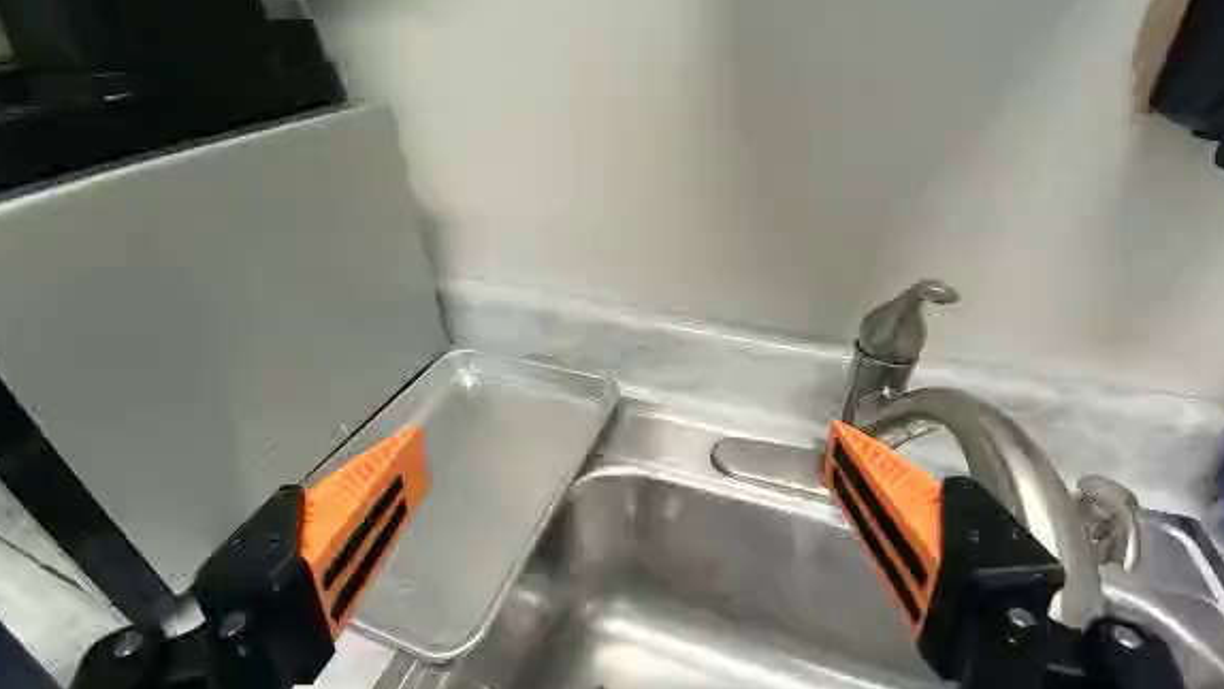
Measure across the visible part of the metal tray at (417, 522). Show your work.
True size ≈ 29.6 cm
Edge pixels: (356, 627), (512, 362)
Apparent size = √((512 − 356)² + (627 − 362)²) = 308 px
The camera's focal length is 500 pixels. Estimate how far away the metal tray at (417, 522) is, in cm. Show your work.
Distance from the camera = focal length × true size / apparent size = 500 × 29.6 / 308 = 48.1 cm
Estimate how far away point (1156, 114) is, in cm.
33.7
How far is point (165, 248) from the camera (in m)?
0.296
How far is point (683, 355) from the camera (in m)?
0.545
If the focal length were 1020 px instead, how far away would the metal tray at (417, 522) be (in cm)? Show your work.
Distance from the camera = focal length × true size / apparent size = 1020 × 29.6 / 308 = 98.0 cm
